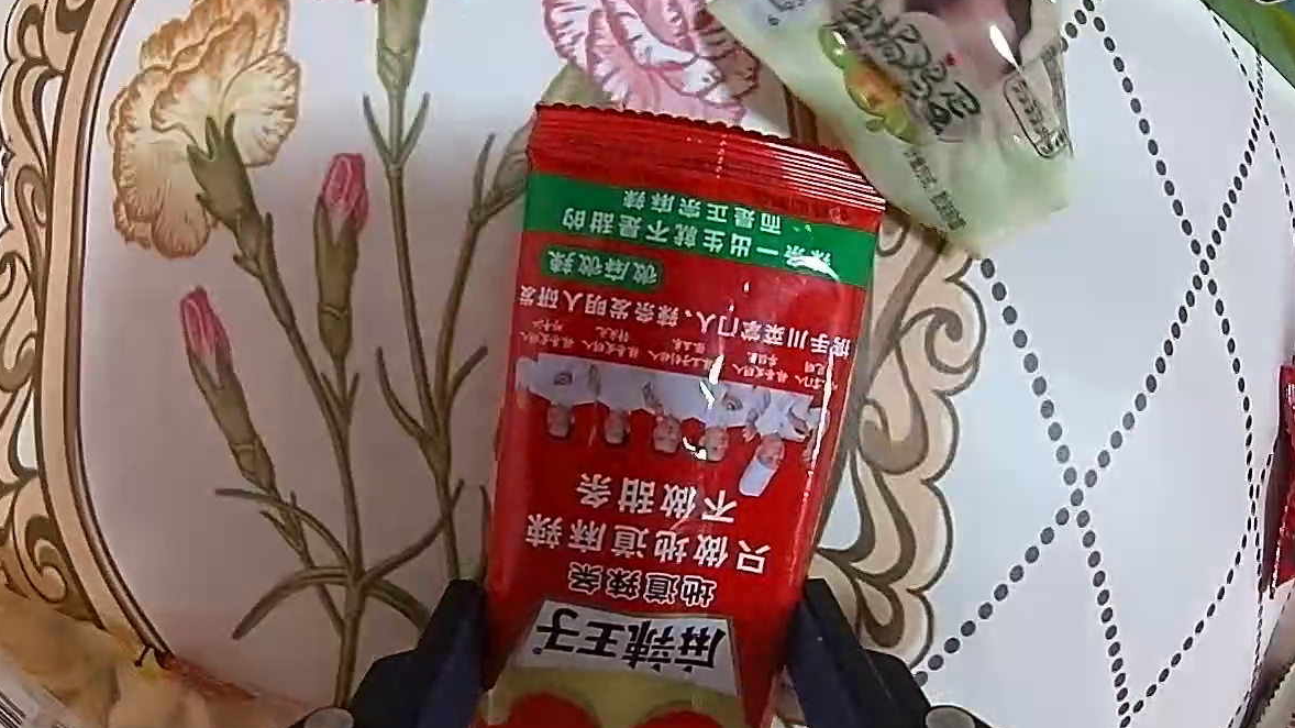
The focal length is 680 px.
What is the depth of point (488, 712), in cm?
9.8
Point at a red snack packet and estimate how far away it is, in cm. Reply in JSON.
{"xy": [685, 462], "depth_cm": 9.3}
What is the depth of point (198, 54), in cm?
8.7
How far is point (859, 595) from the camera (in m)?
0.113
